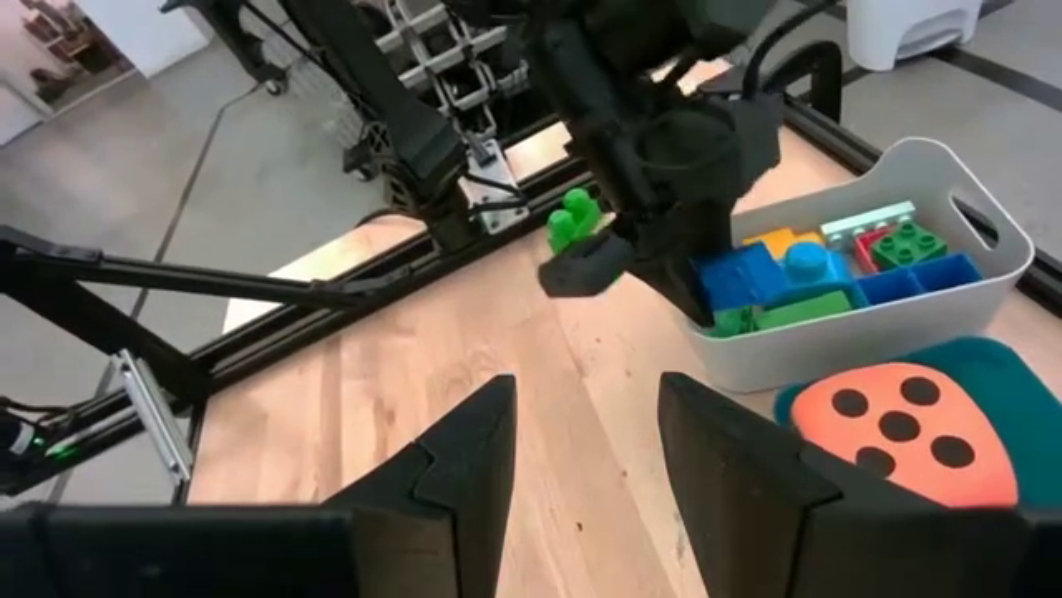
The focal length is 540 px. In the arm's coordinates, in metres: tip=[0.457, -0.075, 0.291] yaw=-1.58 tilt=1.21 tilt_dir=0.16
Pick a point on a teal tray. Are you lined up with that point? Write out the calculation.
Teal tray: at (1004, 359)
Going straight down, the gripper lands: below the image
Gap right in the image ≈ 0.170 m
Gap up in the image ≈ 0.117 m
Image right, in the arm's axes = (cos(yaw), sin(yaw)) = (cos(-1.58), sin(-1.58)) = (-0.009, -1.000)
Image up, in the arm's axes = (-sin(yaw), cos(yaw)) = (1.000, -0.009)
Move = gap right × image right + gap up × image up = 0.170 × (-0.009, -1.000) + 0.117 × (1.000, -0.009) = (0.115, -0.171) m
Target = tip + move = (0.457, -0.075) + (0.115, -0.171) = (0.572, -0.246) m
Length of the move = √(0.115² + (-0.171)²) = 0.206 m
Lined up (within 0.02 m)? 0.206 ≥ 0.02, so no
